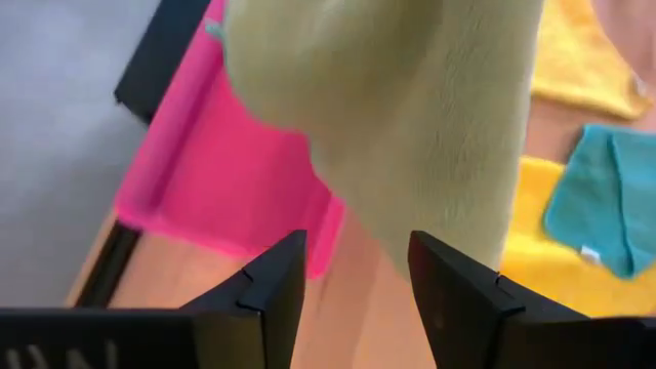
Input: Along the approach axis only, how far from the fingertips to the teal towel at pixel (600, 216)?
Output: Approximately 252 millimetres.
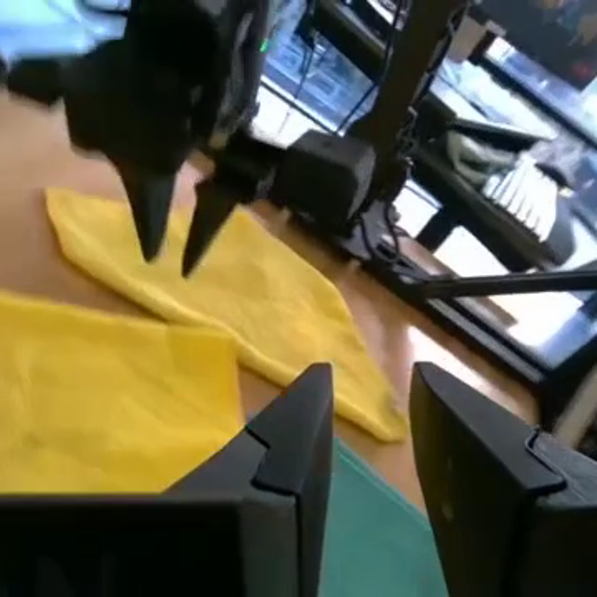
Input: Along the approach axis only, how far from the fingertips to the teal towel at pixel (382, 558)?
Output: Approximately 213 millimetres.
